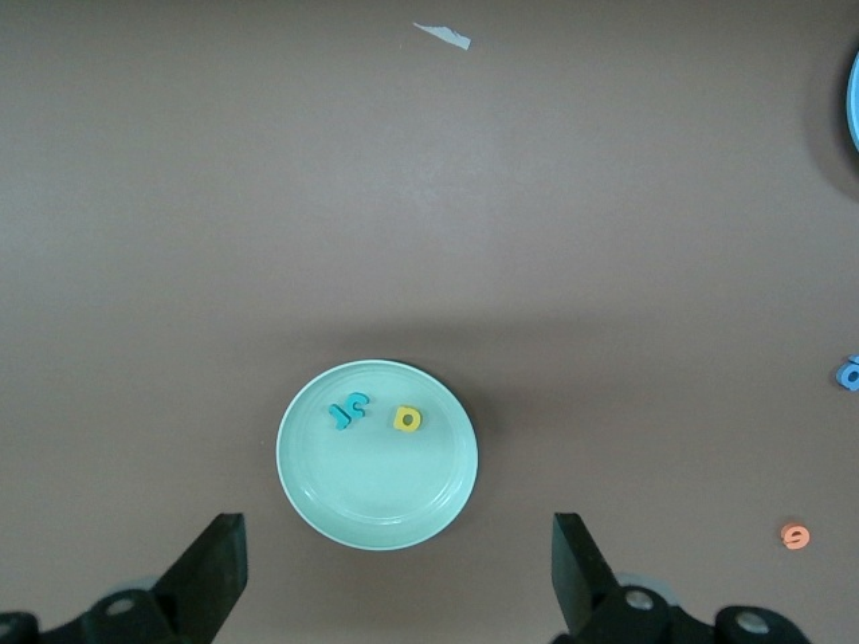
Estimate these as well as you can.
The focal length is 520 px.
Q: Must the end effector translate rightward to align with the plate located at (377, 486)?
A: no
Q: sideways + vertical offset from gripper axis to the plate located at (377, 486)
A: 0.048 metres to the left, 0.133 metres down
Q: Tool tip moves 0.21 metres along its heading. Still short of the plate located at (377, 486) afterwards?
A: yes
